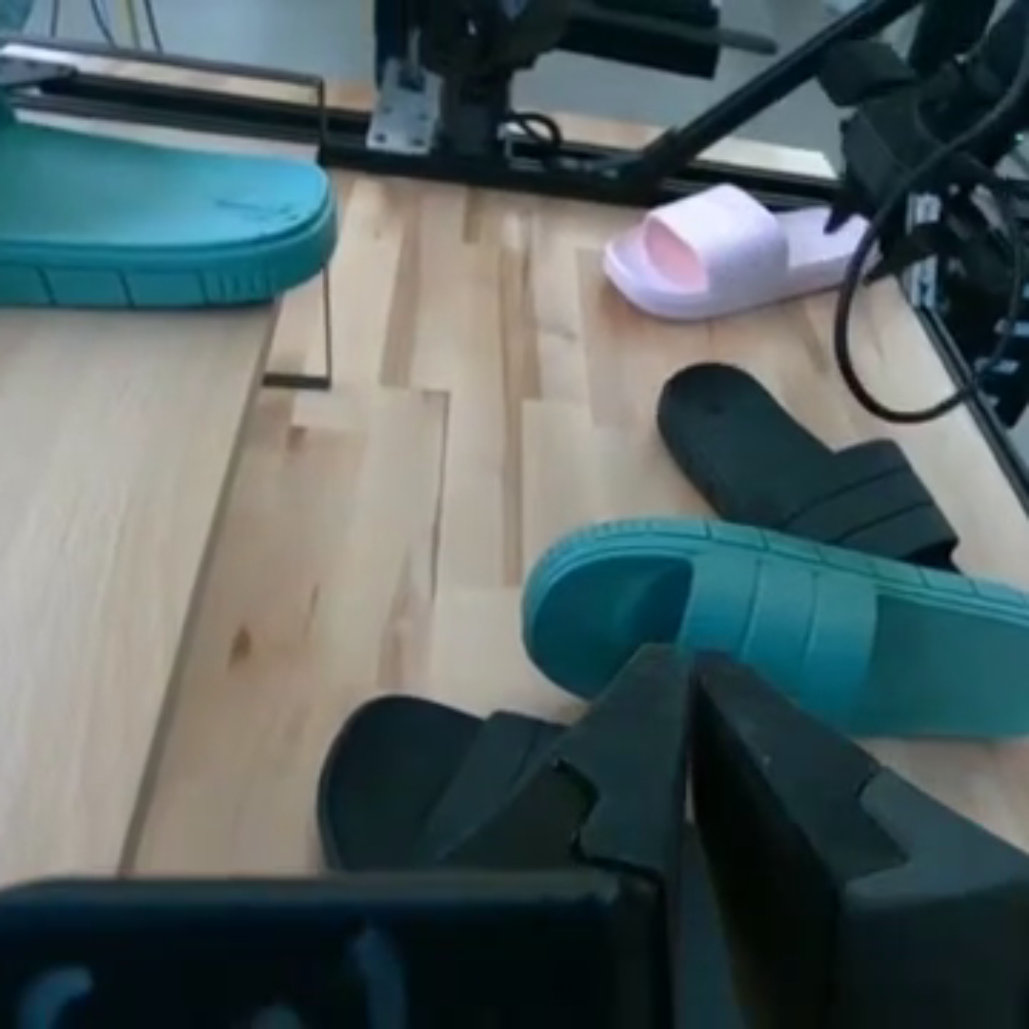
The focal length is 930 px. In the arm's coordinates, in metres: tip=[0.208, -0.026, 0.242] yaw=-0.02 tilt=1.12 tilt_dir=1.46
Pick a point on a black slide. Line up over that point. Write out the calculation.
Black slide: pixel (844, 498)
Where the gripper would land: (560, 984)
Gap right in the picture ≈ 0.155 m
Gap up in the picture ≈ 0.278 m
Picture right, in the arm's axes = (cos(yaw), sin(yaw)) = (cos(-0.02), sin(-0.02)) = (1.000, -0.020)
Picture up, in the arm's axes = (-sin(yaw), cos(yaw)) = (0.020, 1.000)
Move = gap right × picture right + gap up × picture up = 0.155 × (1.000, -0.020) + 0.278 × (0.020, 1.000) = (0.161, 0.275) m
Target = tip + move = (0.208, -0.026) + (0.161, 0.275) = (0.369, 0.249) m
Length of the move = √(0.161² + 0.275²) = 0.319 m
Lined up before moving (within 0.02 m)? 0.319 ≥ 0.02, so no
